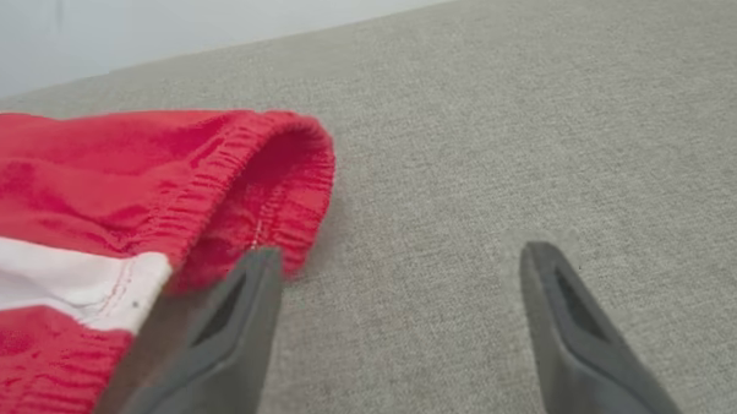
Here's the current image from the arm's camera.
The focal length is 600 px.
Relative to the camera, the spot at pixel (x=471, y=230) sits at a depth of 19.0cm.
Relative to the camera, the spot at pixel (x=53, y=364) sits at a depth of 14.0cm.
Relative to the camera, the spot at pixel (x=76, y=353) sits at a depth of 14.1cm.
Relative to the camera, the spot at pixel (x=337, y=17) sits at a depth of 52.0cm.
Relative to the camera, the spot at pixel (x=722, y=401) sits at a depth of 13.5cm.
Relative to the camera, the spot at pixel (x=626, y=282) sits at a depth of 16.6cm.
